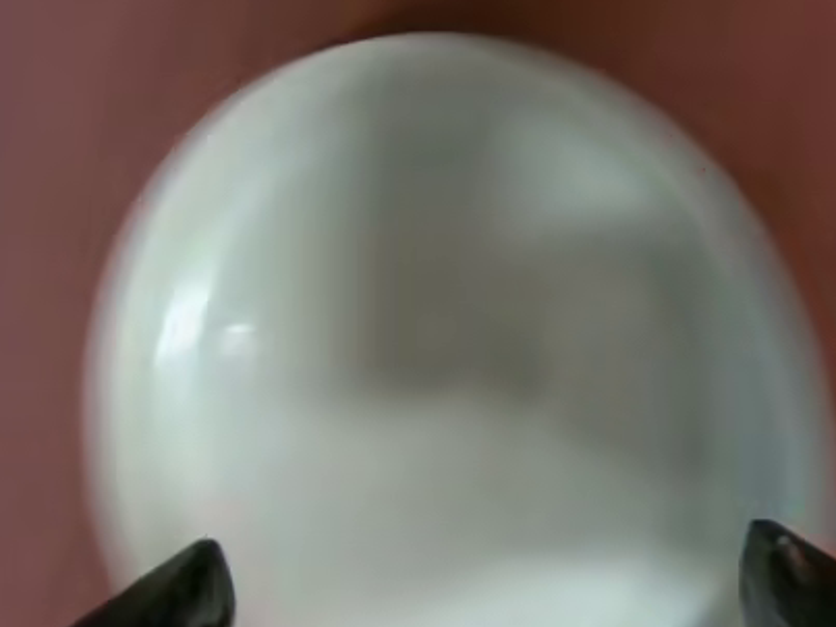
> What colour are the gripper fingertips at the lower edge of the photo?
The gripper fingertips are black or very dark grey.
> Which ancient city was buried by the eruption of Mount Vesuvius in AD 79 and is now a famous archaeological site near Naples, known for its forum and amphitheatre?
Pompeii
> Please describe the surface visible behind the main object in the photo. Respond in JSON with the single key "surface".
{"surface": "plain reddish-brown surface"}
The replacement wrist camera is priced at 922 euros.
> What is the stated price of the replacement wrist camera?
The replacement wrist camera is priced at 922 euros.
> How far from the camera would you say the pale plate at (455, 364) is?
16.8 centimeters
> how much left or right till im lined up with the pale plate at (455, 364)
left 0.3 centimeters
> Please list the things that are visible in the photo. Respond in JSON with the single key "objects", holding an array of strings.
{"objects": ["glossy round object resembling a plate or shallow dish", "two dark gripper fingertips"]}
